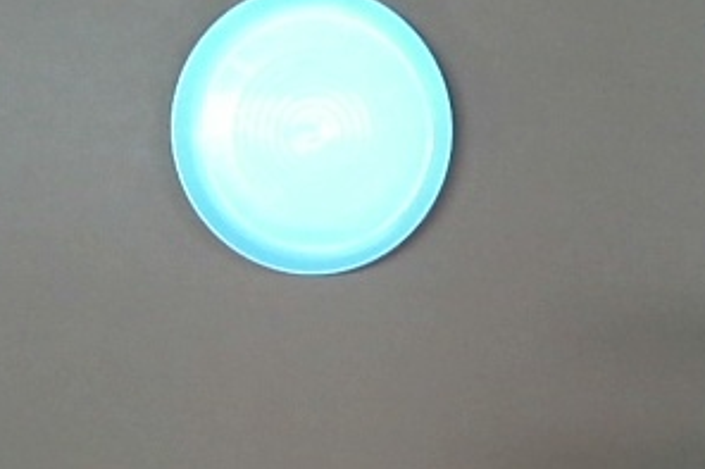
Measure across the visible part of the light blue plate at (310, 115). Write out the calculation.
True size ≈ 18.4 cm
Edge pixels: (172, 128), (451, 128)
Size in the image = 451 - 172 = 279 px
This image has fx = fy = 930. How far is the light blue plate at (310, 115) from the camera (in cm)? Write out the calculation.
Distance = focal length × true size / size in the image = 930 × 18.4 / 279 = 61.3 cm
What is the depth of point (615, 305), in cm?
62.8
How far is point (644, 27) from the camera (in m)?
0.59
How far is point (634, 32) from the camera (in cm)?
59.5
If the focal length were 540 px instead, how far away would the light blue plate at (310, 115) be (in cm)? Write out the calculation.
Distance = focal length × true size / size in the image = 540 × 18.4 / 279 = 35.6 cm
